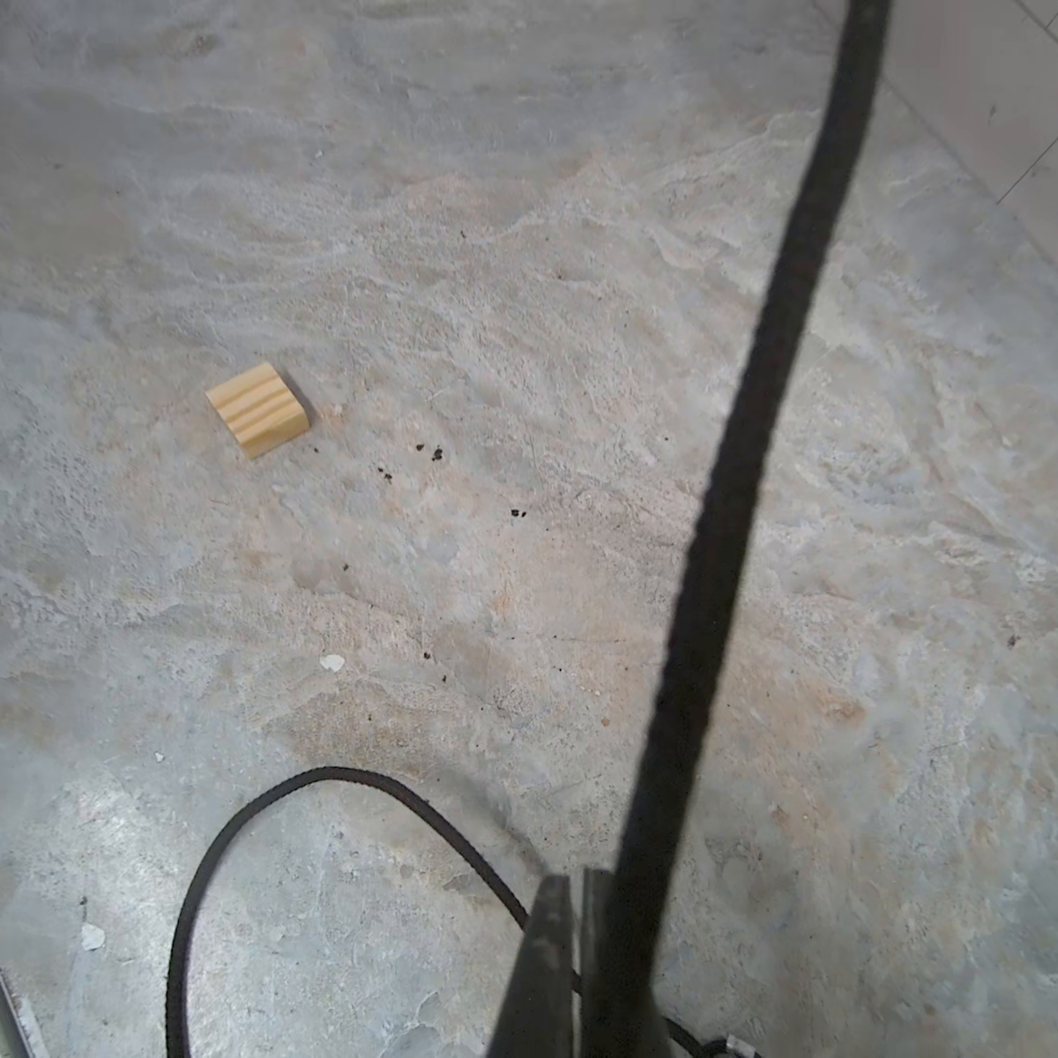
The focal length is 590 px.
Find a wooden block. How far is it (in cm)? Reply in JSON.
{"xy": [262, 413], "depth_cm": 26.1}
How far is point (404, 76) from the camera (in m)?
0.372
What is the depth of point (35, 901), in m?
0.200
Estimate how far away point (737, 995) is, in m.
0.237
